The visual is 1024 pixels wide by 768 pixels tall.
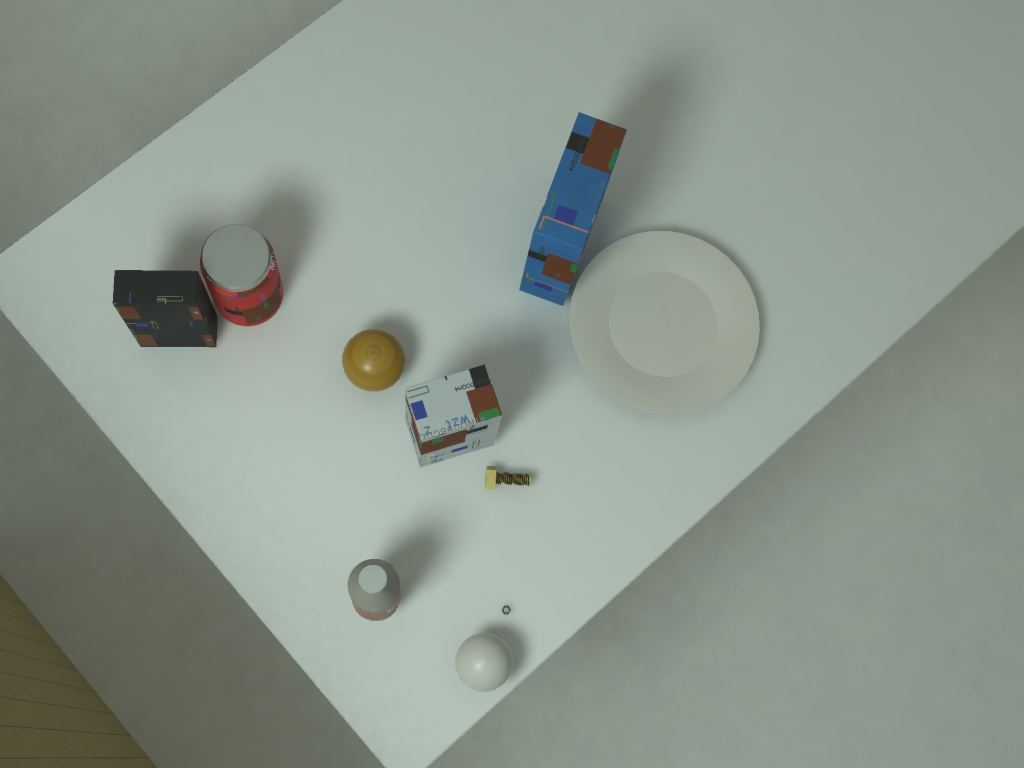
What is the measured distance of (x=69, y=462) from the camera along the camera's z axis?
261.5cm

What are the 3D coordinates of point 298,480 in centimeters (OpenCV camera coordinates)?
(-25.7, 11.6, 172.6)

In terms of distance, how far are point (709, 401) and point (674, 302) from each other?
137 millimetres

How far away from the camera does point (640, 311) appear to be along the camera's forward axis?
180.6 cm

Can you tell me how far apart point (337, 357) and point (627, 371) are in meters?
0.359

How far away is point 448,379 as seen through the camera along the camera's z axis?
1.604 metres

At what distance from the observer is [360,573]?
1.528 m

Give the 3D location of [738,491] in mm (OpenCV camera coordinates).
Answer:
(425, 202, 2690)

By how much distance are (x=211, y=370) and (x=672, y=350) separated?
57.0 centimetres

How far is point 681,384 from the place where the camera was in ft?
5.845

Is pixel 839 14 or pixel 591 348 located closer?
pixel 591 348

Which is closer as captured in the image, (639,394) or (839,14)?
(639,394)

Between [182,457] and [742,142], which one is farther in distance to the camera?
[742,142]

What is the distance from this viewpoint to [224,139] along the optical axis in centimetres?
182.9

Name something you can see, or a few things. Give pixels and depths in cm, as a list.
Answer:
- jar [241,274]: 163.6 cm
- bottle [374,589]: 152.5 cm

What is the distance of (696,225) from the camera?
6.054 feet

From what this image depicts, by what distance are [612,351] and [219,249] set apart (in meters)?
0.496

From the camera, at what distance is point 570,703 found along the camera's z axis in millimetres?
2570
